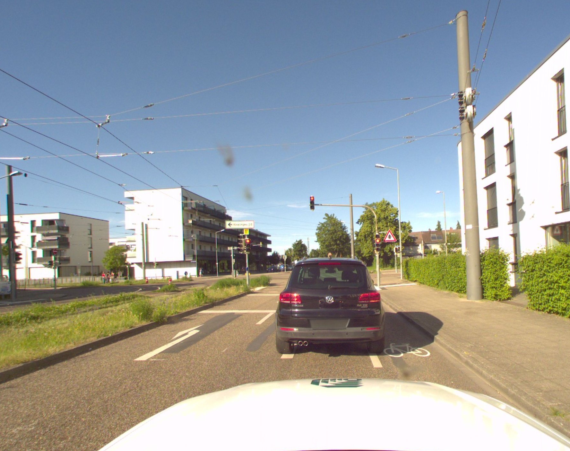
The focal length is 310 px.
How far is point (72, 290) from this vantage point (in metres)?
36.3

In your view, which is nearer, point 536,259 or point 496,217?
point 536,259

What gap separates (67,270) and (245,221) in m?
62.0

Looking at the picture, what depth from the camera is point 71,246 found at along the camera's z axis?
68.8 meters

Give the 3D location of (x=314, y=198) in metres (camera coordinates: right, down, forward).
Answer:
(2.03, -1.64, 19.81)

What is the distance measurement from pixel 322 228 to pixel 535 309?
61.4 m

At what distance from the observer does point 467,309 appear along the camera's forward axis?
7859 mm

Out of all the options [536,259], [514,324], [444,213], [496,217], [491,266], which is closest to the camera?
[514,324]

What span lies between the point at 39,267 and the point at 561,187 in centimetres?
7983

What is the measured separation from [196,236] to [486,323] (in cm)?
6347

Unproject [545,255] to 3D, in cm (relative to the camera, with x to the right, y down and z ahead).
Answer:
(635, 67, 666)

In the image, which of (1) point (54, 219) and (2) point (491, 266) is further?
(1) point (54, 219)

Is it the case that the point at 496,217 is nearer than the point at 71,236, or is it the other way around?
the point at 496,217

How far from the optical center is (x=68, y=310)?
12.6 meters

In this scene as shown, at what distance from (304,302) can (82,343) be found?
4.48m

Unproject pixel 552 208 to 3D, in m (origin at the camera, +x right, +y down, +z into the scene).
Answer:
(10.47, -0.70, 10.85)

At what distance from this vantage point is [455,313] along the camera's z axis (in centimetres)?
750

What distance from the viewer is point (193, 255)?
6012 centimetres

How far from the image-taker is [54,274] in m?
65.8

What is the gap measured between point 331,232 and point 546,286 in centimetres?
5906

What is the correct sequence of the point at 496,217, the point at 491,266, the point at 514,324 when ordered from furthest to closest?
the point at 496,217 > the point at 491,266 > the point at 514,324

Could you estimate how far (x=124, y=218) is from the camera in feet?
207

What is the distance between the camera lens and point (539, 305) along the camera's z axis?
7.03m
